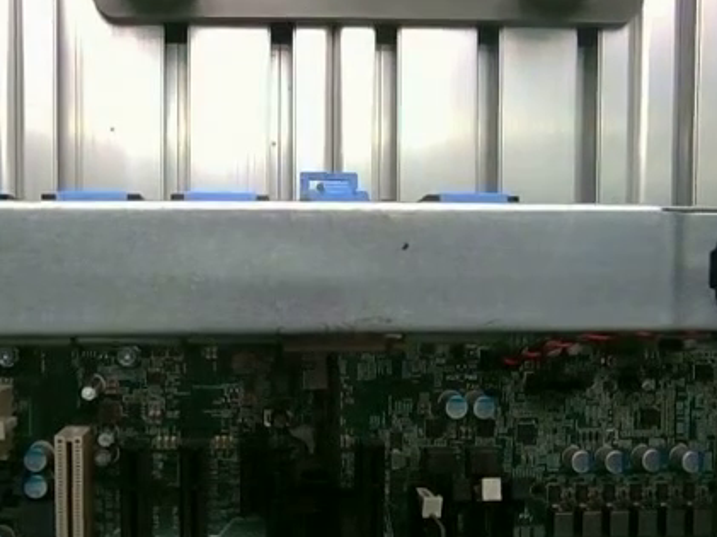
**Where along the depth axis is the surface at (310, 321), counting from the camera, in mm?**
About 85 mm.

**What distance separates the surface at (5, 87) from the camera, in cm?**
About 23.9 cm.

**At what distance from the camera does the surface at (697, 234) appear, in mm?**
About 95 mm.

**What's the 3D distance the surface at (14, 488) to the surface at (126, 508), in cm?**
About 4.0 cm.

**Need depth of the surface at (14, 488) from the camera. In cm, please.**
About 21.7 cm.

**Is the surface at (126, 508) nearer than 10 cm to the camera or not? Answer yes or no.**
No.

